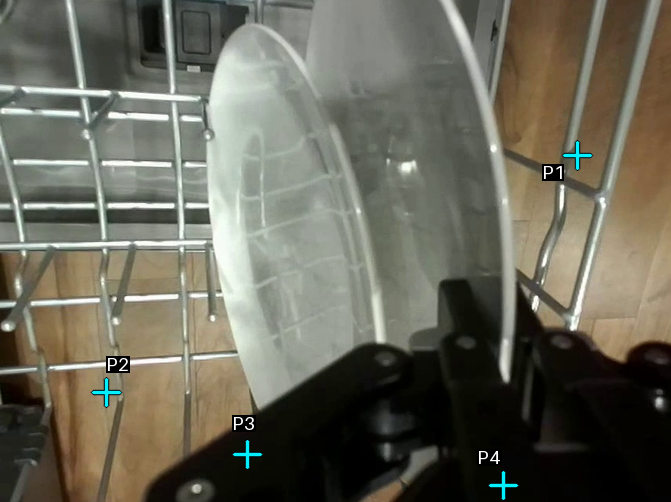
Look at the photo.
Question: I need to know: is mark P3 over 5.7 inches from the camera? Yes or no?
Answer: No

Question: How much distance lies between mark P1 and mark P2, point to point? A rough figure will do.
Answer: 37 inches

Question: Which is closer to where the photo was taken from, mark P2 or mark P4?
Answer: Mark P4

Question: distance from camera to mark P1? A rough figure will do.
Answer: 40 inches

